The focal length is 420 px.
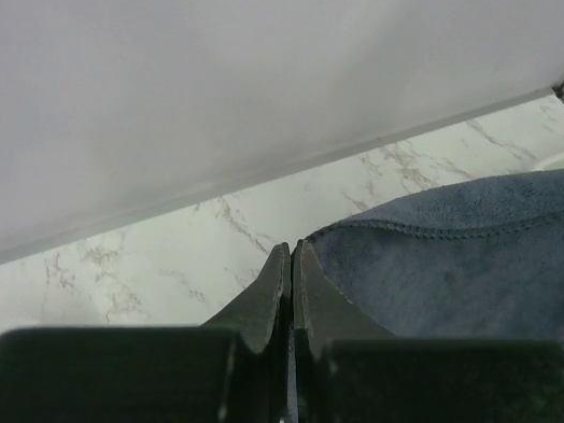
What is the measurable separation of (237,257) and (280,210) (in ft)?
0.287

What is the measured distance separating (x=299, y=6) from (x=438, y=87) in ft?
0.985

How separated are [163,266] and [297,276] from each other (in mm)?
424

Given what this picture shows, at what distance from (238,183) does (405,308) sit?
1.304 ft

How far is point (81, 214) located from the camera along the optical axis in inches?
20.20

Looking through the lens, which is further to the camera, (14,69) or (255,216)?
(255,216)

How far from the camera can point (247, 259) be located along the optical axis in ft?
1.710

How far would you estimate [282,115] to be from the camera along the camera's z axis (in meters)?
0.511

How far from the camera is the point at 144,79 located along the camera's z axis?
1.273 ft

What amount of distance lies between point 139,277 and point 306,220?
216 millimetres

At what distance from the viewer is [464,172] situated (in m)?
0.619

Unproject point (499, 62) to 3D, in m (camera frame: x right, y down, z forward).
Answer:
(0.329, -0.224, 0.615)

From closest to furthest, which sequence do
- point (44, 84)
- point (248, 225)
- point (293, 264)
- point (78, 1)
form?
point (293, 264) → point (78, 1) → point (44, 84) → point (248, 225)

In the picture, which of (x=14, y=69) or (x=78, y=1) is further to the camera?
(x=14, y=69)

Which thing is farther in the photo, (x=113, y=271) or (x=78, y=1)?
(x=113, y=271)

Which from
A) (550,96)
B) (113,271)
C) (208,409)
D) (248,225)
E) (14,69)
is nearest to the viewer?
(208,409)

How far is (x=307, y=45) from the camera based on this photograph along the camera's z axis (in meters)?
0.434

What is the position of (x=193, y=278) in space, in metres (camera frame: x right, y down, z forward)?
(-0.104, 0.079, 0.504)

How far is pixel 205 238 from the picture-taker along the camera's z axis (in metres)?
0.531

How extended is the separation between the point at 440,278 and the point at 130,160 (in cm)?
37.3

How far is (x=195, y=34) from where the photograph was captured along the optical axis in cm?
37.0

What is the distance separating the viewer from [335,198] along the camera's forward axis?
22.67 inches

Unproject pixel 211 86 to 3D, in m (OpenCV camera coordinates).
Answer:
(-0.071, -0.127, 0.428)
